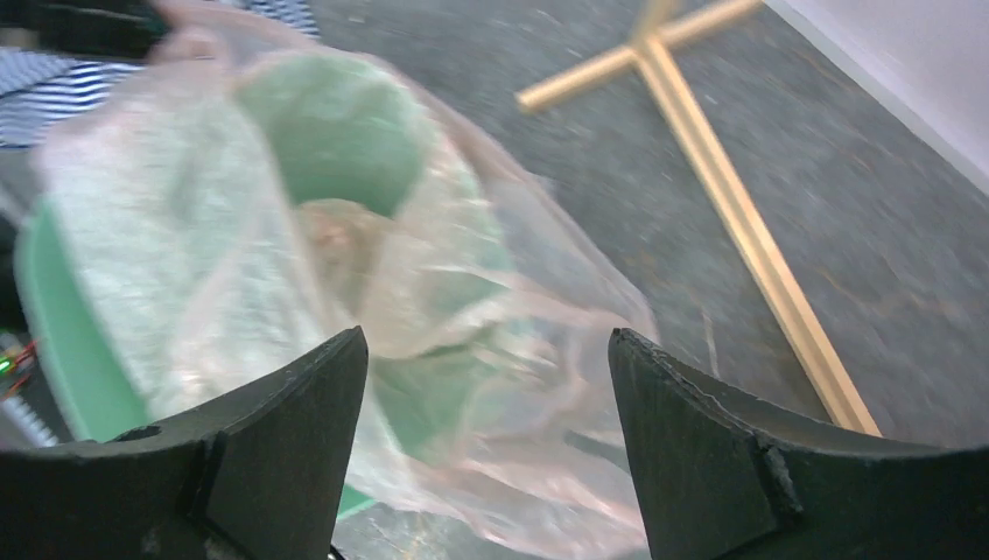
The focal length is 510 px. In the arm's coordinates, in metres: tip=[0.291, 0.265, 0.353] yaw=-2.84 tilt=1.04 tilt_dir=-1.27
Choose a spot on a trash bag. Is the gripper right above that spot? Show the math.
Trash bag: pixel (286, 203)
Where the gripper would land: (486, 346)
Error right in the picture ≈ -0.088 m
Error up in the picture ≈ 0.061 m
Picture right, in the arm's axes = (cos(yaw), sin(yaw)) = (cos(-2.84), sin(-2.84)) = (-0.955, -0.297)
Picture up, in the arm's axes = (-sin(yaw), cos(yaw)) = (0.297, -0.955)
Move = error right * picture right + error up * picture up = -0.088 * (-0.955, -0.297) + 0.061 * (0.297, -0.955) = (0.102, -0.032) m
Goal = tip + move = (0.291, 0.265) + (0.102, -0.032) = (0.393, 0.233) m
Length of the move = sqrt(0.102^2 + (-0.032)^2) = 0.107 m
Lined up (within 0.02 m)? 0.107 >= 0.02, so no
